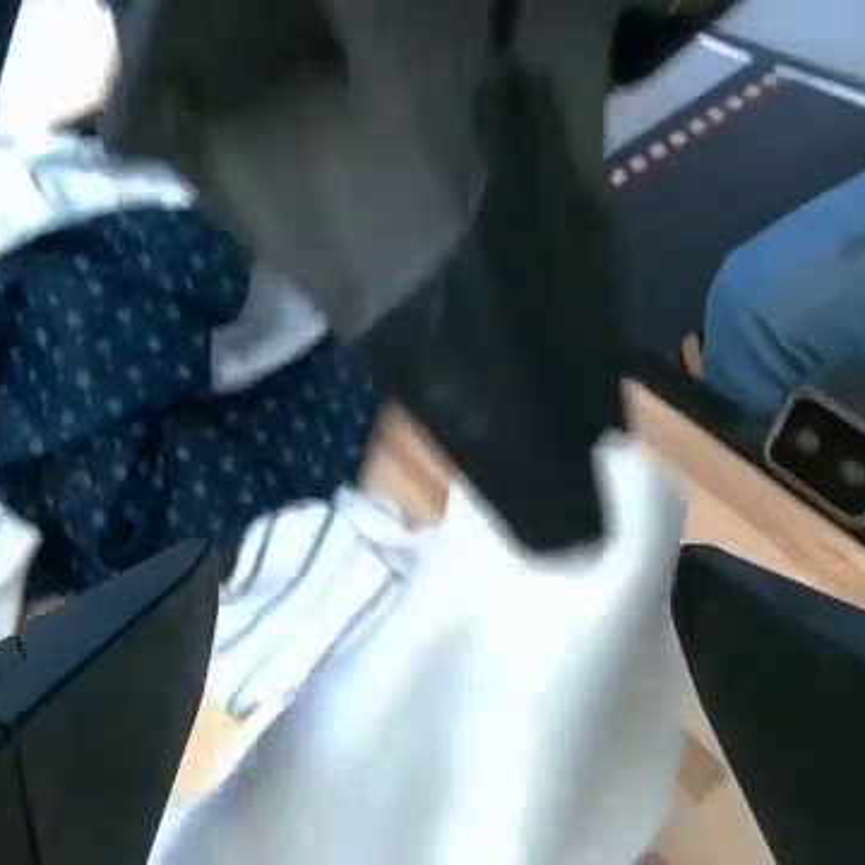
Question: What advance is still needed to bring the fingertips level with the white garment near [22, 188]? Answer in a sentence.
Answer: The axial distance from the jaws to the white garment near [22, 188] is 0.248 meters.

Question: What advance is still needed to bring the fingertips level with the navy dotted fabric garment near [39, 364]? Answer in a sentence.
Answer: The axial distance from the jaws to the navy dotted fabric garment near [39, 364] is 0.191 meters.

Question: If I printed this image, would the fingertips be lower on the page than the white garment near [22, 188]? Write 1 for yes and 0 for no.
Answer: 1.

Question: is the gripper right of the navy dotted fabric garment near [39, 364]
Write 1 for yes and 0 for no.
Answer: 1

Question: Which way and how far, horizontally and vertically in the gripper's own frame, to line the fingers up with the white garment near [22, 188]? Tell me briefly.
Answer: It's 0.162 meters to the left and 0.044 meters up.

